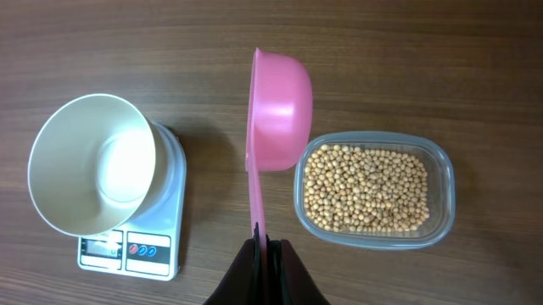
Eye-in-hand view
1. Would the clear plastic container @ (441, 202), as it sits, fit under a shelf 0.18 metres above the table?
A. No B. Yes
B
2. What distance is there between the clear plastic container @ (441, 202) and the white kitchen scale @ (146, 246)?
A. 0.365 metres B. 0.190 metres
A
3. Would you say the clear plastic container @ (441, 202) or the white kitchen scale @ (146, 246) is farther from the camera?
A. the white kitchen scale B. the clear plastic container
A
